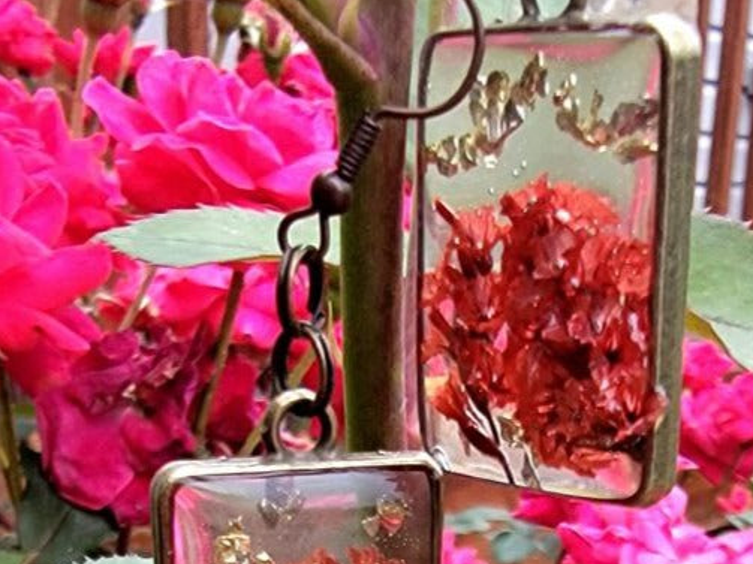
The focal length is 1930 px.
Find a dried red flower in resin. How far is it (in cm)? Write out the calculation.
Position in the image: (544, 329)
Edge pixels: (520, 192), (571, 470)
Apparent span = √((571 − 520)² + (470 − 192)²) = 283 px
Actual span ≈ 1.8 cm
Depth = focal length × actual span / apparent span = 1930 × 1.8 / 283 = 12.3 cm
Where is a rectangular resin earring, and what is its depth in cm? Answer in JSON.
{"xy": [557, 241], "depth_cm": 12.2}
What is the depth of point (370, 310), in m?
0.11
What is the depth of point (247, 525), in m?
0.12
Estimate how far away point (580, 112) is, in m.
0.12
